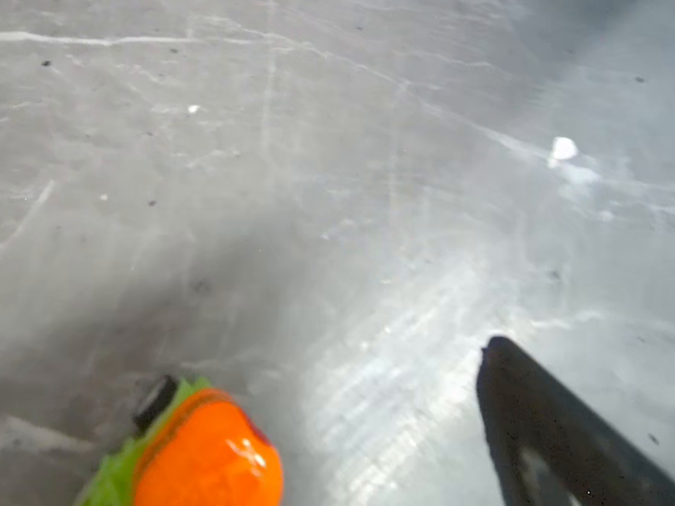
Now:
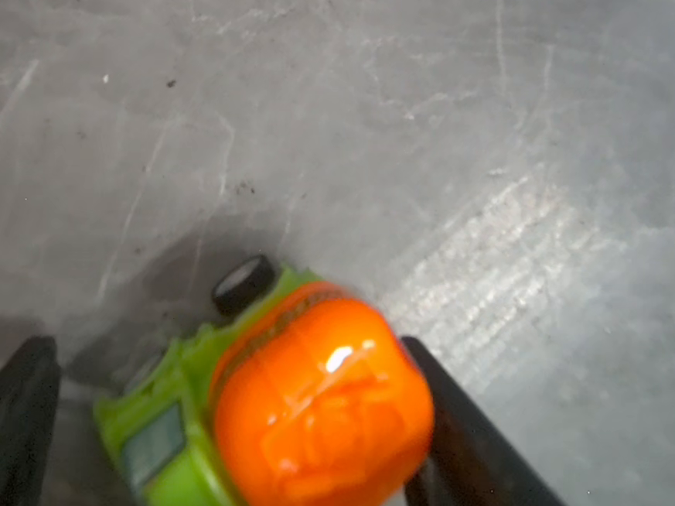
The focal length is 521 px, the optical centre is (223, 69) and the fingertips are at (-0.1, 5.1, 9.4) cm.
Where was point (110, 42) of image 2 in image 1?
[109, 169]
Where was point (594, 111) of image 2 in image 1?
[458, 239]
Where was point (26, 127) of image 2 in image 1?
[42, 231]
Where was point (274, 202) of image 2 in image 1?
[223, 298]
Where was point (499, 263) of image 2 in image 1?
[384, 351]
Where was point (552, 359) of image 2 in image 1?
[421, 428]
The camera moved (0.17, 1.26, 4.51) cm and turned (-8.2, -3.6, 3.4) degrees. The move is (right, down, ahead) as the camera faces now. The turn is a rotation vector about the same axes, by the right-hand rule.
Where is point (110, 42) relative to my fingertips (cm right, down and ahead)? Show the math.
In image 1: (109, 169)
Lens distortion: small, but non-square pixels can throw off triangulation
Estimated depth ≈ 11.3 cm
Right of the camera = (x - centre x) · depth / focal length = (110 - 223) · 11.3 / 521 = -2.5 cm
Down from the camera = (y - centre y) · depth / focal length = (42 - 69) · 11.3 / 521 = -0.6 cm
Offset = (right, down, depth) - fingertips = (-2.5, -0.6, 11.3) - (-0.1, 5.1, 9.4) = (-2.4, -5.7, 1.9) cm
Is that point where the fingertips would close? no
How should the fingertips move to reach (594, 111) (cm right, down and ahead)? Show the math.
In image 1: (458, 239)
Lens distortion: small
With the camera's turn undone = (458, 239) rotated by (8.2, 3.6, -3.4) degrees = (497, 149)
Disparity in x = 497 - 594 = -97 px
Pixels from centre = 497 - 223 = 274 px
Depth = (focal length · move right - pixels from centre · move ahead) / disparity = (521 · 0.17 - 274 · 4.51) / (-97) = (88.57 - 1235.74) / (-97) = -1147.17 / (-97) = 11.8 cm
Right of the camera = (x - centre x) · depth / focal length = (594 - 223) · 11.8 / 521 = 8.4 cm
Down from the camera = (y - centre y) · depth / focal length = (111 - 69) · 11.8 / 521 = 1.0 cm
Offset = (right, down, depth) - fingertips = (8.4, 1.0, 11.8) - (-0.1, 5.1, 9.4) = (8.5, -4.1, 2.4) cm
Is that point where the fingertips would close? no
